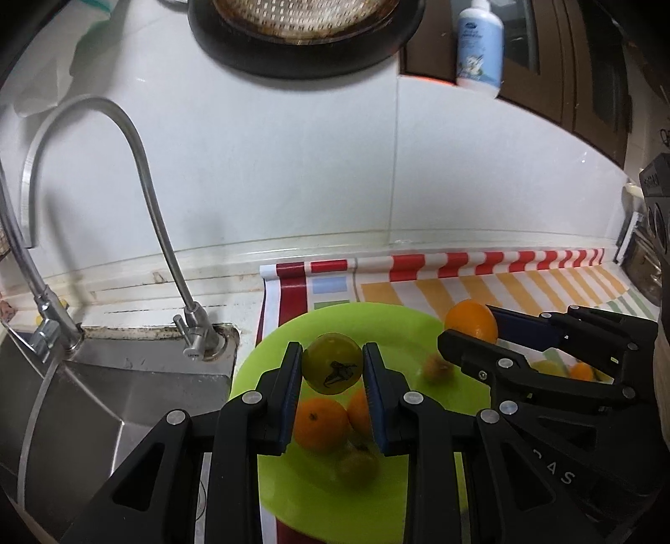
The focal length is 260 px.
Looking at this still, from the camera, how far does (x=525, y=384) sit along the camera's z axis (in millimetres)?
70

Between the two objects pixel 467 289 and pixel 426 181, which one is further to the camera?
pixel 467 289

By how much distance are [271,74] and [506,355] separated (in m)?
0.275

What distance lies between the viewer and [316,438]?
0.468ft

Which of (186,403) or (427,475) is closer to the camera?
(427,475)

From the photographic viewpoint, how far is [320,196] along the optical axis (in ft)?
0.882

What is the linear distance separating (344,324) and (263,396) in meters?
0.173

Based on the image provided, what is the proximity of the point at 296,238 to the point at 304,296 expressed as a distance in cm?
6.9

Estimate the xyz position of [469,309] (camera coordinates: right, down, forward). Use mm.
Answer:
(79, 14, 133)

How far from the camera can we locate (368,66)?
7.05 inches

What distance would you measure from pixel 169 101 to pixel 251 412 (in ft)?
0.948

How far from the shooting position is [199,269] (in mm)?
292

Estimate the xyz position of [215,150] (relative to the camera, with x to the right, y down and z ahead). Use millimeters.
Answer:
(-120, -139, 220)

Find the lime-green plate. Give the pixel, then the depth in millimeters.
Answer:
[394,331], 241 millimeters

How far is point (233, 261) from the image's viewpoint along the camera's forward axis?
29.4 cm

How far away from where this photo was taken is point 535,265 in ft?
1.102

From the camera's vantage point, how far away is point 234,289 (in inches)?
12.18

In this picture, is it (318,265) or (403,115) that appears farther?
(318,265)

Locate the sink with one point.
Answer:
[84, 402]

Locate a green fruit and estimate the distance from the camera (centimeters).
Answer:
(332, 368), 10.6 centimeters
